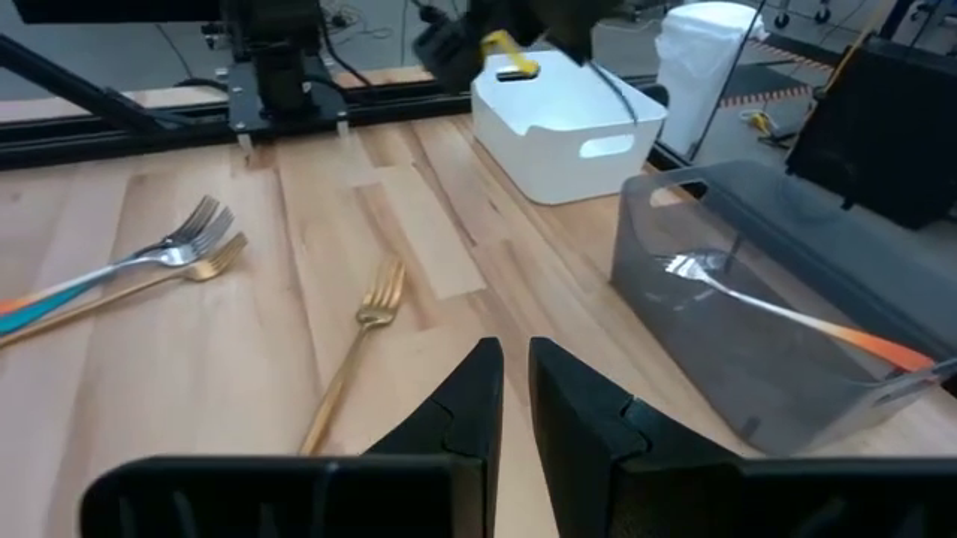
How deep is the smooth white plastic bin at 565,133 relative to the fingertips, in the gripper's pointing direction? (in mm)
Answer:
336 millimeters
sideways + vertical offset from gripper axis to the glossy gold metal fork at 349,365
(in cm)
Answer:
9.2 centimeters left; 11.2 centimeters down
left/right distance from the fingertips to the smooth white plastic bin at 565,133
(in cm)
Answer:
6.7 centimeters right
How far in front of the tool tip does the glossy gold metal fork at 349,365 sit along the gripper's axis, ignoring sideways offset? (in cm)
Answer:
17.7 centimeters
